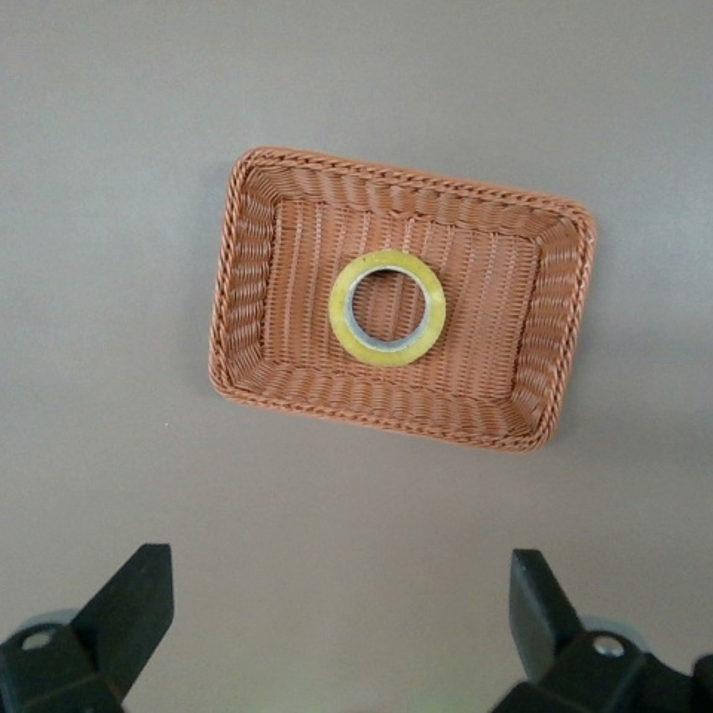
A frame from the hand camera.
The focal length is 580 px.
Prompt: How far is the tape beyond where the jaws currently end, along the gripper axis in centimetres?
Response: 42.8cm

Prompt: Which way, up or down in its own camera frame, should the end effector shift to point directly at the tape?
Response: Up

